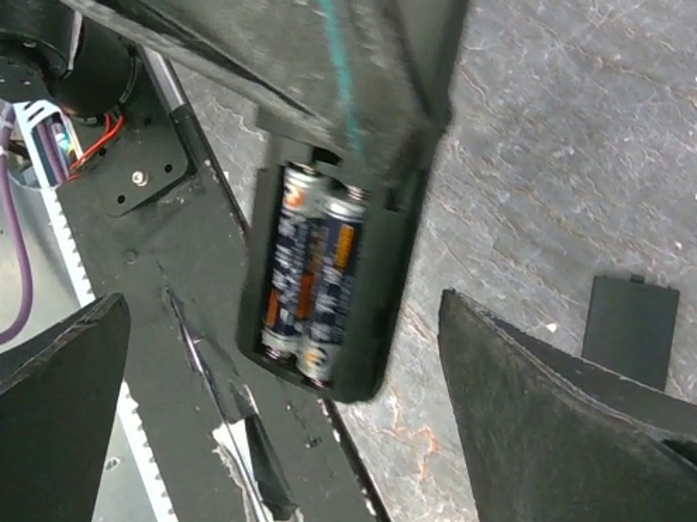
Looking through the camera, the remote at column 393, row 298 is about 5.1 inches away.
Of the spot at column 318, row 289 and the spot at column 41, row 159, the shallower in depth is the spot at column 318, row 289.
The picture puts the loose black battery cover at column 632, row 325 at a depth of 12.5 inches.
Straight-line distance, the remote at column 393, row 298 to the loose black battery cover at column 632, row 325: 9.1 inches.
Looking through the camera, the spot at column 592, row 192 is about 13.2 inches away.
Relative to the camera, the spot at column 465, row 518 sits at a depth of 12.9 inches.
Looking through the camera, the spot at column 482, row 16 is about 14.3 inches away.
The spot at column 173, row 438 lies at roughly 14.6 inches from the camera.
